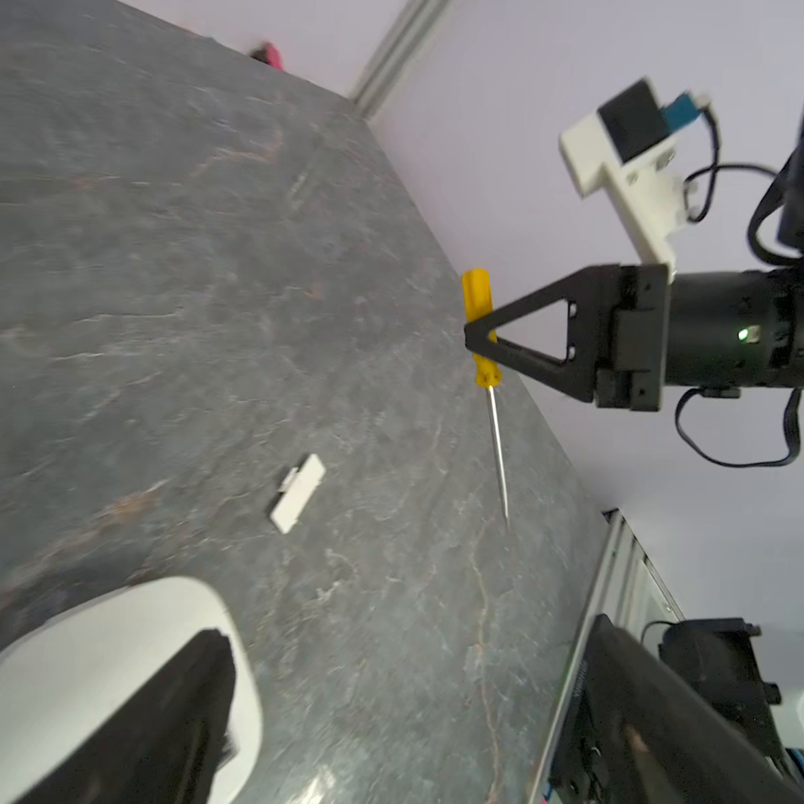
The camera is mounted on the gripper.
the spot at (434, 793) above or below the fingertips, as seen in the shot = below
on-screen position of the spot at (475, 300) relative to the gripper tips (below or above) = above
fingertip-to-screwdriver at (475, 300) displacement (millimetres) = right by 39; up by 21; forward by 178
